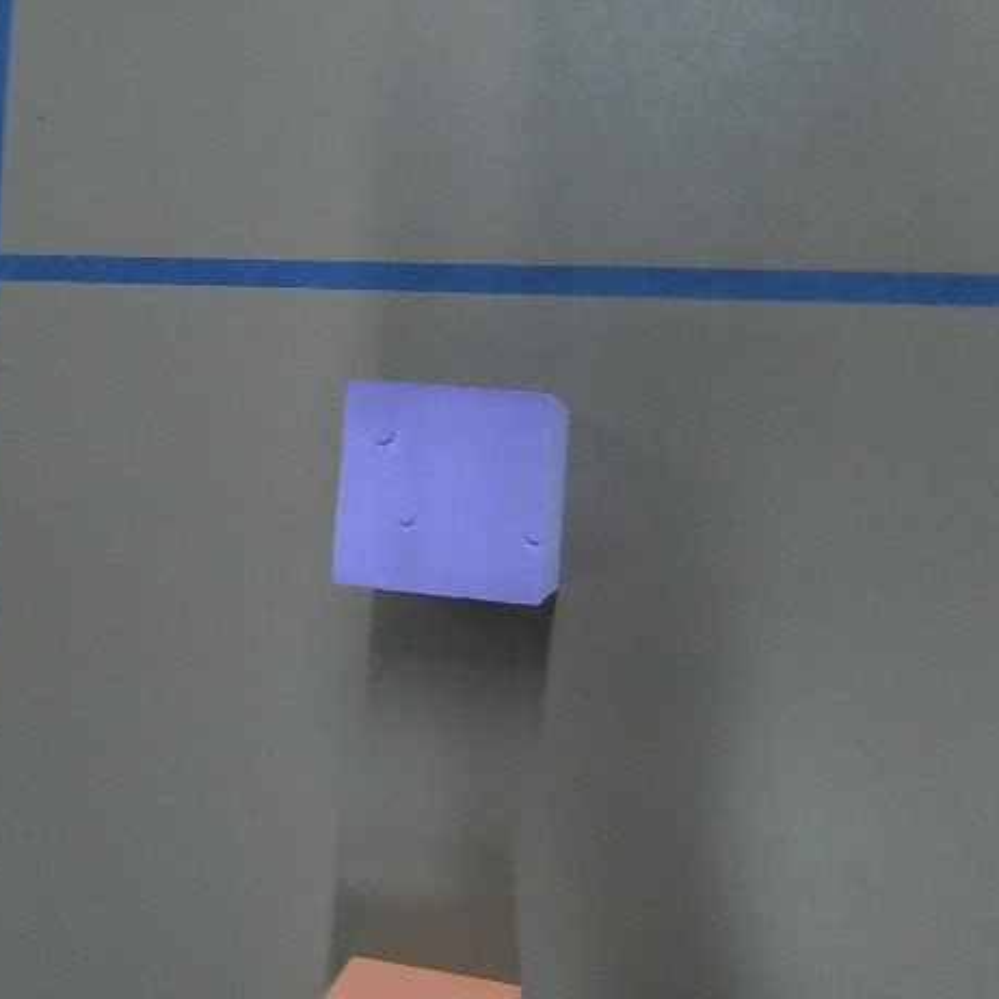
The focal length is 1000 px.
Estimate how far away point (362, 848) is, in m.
0.35
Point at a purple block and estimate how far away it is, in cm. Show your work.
Pixel: (455, 470)
Opposite edges: (443, 593), (460, 388)
Size in the image = √((460 - 443)² + (593 - 388)²) = 206 px
Real size ≈ 5.9 cm
Distance from the camera = focal length × real size / size in the image = 1000 × 5.9 / 206 = 28.6 cm
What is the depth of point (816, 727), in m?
0.32
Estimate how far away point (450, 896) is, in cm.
34.3
